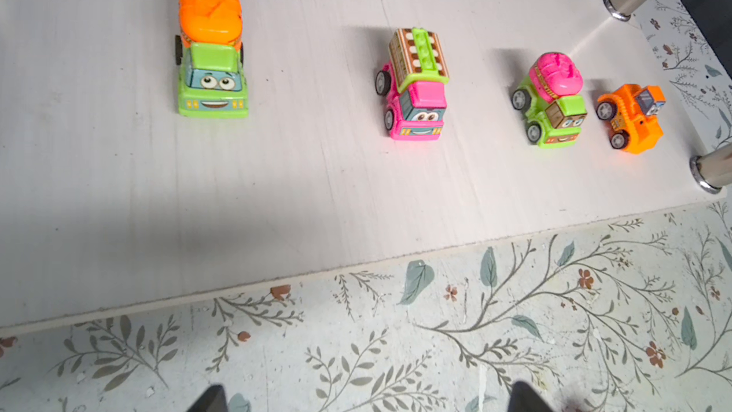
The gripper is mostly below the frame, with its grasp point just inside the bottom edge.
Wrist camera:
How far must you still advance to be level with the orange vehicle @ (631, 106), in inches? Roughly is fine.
approximately 8 inches

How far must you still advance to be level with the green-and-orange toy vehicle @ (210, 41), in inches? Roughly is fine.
approximately 4 inches

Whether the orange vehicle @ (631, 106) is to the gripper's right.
yes

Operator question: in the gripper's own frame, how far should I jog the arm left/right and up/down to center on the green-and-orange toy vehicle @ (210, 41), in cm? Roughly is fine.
left: 6 centimetres and up: 6 centimetres

